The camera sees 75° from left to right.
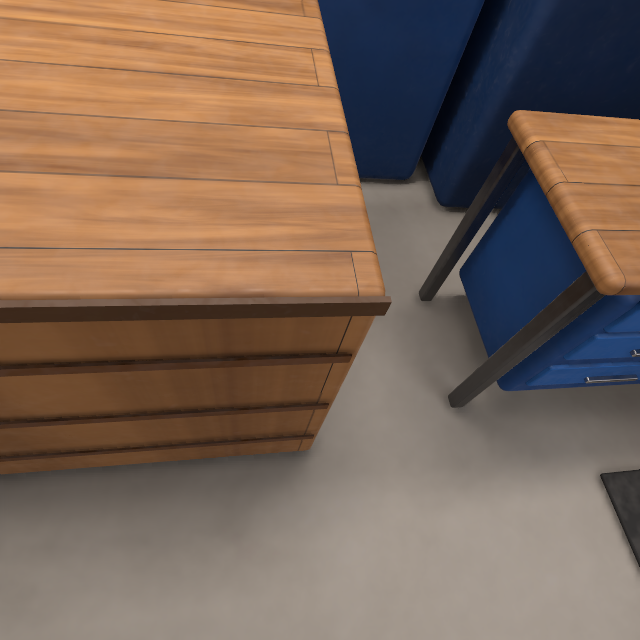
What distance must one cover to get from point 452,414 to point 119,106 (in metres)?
1.272

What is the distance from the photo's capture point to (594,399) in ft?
5.060

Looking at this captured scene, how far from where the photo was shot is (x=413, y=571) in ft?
3.813

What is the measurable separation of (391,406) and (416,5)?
52.09 inches

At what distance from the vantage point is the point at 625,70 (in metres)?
1.453

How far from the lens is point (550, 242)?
3.602 feet

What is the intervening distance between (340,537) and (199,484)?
0.429 m

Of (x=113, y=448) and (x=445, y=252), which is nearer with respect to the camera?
(x=113, y=448)

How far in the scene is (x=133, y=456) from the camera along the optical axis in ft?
3.674

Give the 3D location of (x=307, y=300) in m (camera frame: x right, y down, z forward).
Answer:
(-0.017, -0.026, 0.552)

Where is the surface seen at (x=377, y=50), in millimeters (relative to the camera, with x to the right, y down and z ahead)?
(203, -950, 1471)

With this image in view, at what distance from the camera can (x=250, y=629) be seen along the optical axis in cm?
104.2

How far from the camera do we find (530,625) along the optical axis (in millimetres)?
1136

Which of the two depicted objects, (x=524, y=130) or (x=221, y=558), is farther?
(x=221, y=558)

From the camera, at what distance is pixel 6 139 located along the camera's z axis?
623mm

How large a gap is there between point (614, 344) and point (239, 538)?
1107mm

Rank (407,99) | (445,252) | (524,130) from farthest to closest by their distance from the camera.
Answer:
(407,99), (445,252), (524,130)

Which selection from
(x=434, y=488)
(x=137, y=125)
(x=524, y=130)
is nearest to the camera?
(x=137, y=125)

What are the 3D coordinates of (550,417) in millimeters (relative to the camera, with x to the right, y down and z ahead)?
(816, 345, 1477)

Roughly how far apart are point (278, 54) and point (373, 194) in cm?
114.1

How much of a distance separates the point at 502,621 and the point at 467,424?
1.783 ft

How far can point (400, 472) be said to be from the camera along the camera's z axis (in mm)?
1299

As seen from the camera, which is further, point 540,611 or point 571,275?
point 540,611
